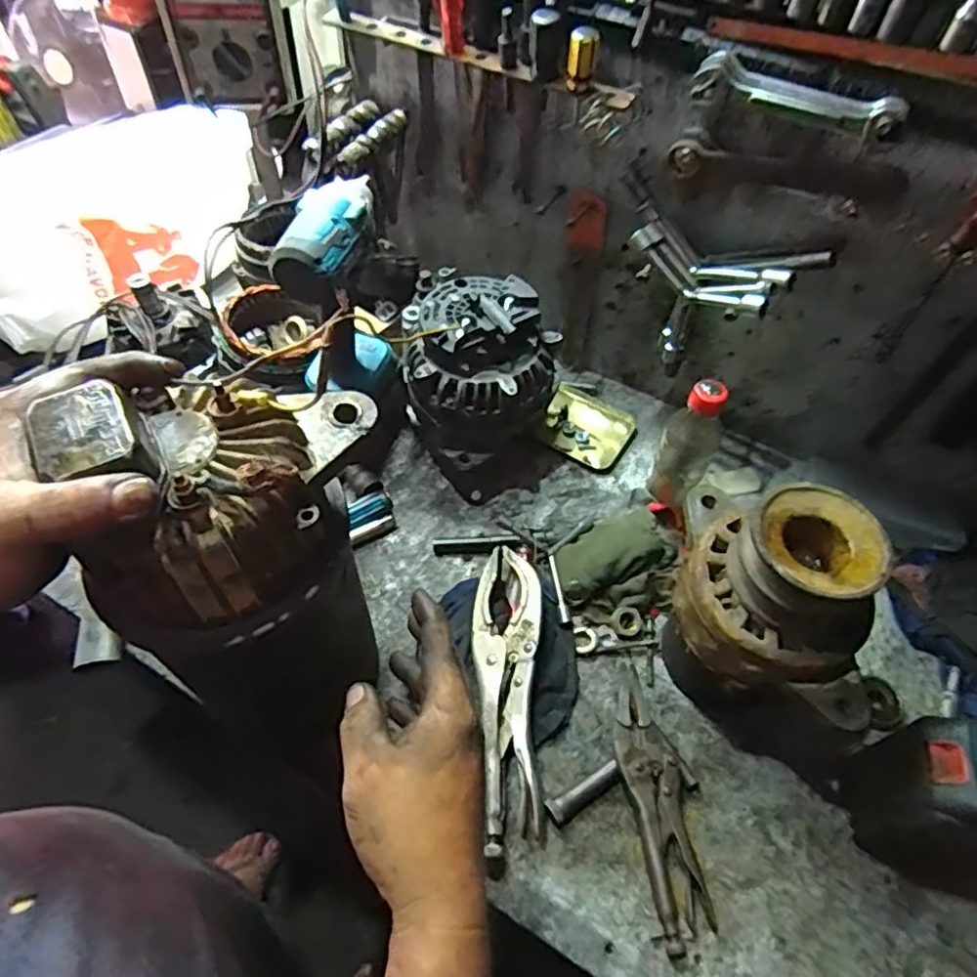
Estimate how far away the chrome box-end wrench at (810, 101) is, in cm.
49.4
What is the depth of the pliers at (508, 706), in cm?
57.1
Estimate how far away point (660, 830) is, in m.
0.520
